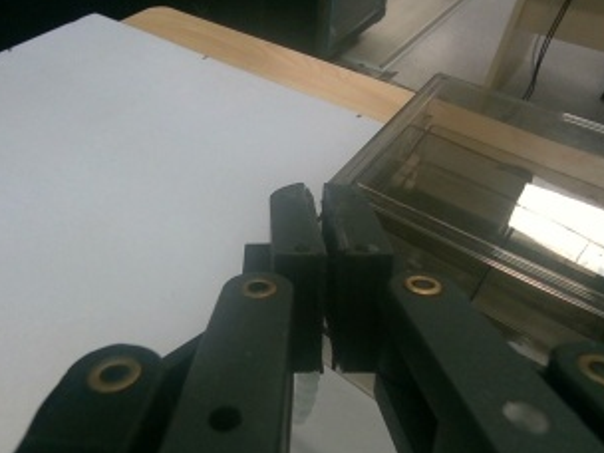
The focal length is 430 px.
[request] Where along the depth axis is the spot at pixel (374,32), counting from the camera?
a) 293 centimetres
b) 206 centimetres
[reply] b)
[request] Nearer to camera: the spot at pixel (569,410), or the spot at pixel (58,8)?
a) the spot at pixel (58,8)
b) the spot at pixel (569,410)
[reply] b)
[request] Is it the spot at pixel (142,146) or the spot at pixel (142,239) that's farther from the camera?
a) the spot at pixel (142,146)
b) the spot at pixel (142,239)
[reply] a)
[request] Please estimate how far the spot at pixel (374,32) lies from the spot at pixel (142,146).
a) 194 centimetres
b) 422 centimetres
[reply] a)
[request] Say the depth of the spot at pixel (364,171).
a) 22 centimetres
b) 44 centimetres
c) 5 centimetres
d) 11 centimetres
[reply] a)
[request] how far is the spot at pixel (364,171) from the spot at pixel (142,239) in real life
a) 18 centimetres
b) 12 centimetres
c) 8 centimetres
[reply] a)
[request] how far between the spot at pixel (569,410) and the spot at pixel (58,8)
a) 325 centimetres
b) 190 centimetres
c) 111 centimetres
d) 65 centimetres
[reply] c)
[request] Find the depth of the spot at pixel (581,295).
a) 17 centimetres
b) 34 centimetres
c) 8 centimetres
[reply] a)
